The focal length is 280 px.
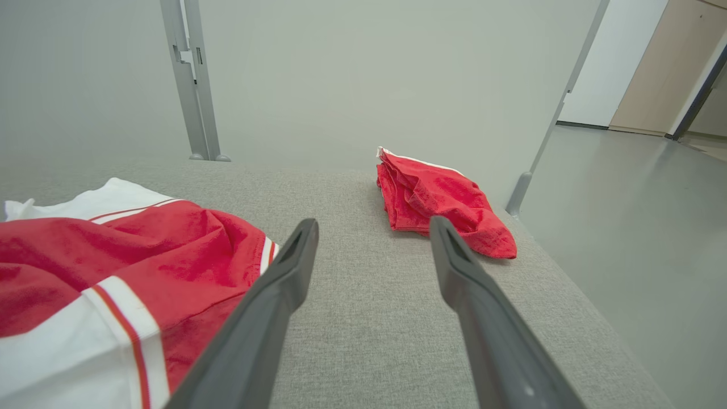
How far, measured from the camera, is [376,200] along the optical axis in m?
0.386

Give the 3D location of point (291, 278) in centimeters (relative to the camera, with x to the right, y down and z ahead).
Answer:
(-2.1, 2.2, 8.3)

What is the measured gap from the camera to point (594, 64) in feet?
9.896

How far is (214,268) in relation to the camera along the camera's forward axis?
21.5 cm

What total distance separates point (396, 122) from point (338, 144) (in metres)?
0.174

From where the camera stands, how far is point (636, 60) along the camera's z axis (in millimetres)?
3038

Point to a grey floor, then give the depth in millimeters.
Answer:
(625,227), 1653 millimeters

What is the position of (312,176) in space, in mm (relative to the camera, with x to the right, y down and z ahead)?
(-76, -42, 428)

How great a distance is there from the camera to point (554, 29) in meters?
0.703

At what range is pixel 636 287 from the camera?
1.275 metres

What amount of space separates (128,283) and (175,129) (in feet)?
2.313

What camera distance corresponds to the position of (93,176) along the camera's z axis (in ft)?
1.161

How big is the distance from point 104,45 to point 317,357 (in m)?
0.835

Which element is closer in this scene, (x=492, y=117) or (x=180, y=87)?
(x=180, y=87)

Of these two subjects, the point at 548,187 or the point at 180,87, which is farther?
the point at 548,187

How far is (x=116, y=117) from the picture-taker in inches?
27.15

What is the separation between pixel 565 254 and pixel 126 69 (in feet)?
6.353
